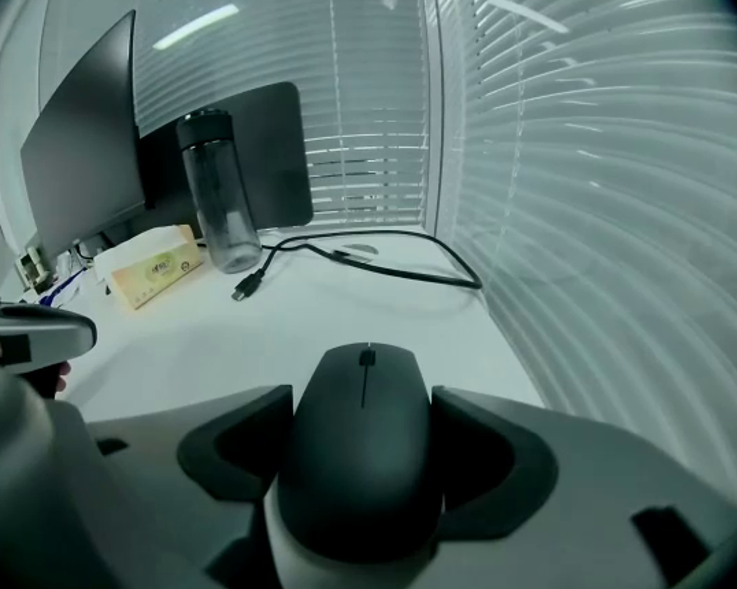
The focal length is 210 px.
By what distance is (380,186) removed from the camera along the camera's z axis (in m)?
0.361

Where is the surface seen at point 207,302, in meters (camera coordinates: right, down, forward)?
(-0.177, 0.009, 0.192)

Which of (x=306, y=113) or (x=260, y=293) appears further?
(x=306, y=113)

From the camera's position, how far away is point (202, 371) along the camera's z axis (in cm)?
12.2

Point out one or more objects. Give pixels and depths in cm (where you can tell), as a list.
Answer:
- black computer mouse [365,454]: 6.1 cm
- clear bottle [218,188]

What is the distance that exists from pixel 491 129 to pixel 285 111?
0.947 feet

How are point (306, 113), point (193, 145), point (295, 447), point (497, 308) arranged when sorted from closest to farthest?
1. point (295, 447)
2. point (193, 145)
3. point (497, 308)
4. point (306, 113)

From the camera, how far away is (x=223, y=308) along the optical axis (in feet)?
0.599

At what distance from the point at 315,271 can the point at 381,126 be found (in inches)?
11.27

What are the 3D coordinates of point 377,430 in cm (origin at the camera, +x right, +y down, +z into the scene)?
(0.4, 5.0, 6.9)

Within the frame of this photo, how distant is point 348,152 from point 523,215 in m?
0.296

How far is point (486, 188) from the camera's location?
246 mm

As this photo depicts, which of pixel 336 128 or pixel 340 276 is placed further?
pixel 336 128

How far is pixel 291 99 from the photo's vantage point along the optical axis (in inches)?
8.70

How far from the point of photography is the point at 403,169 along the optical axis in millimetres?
344

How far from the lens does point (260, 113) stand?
0.742 ft

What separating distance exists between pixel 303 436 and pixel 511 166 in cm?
29.9

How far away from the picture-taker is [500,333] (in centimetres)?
14.8
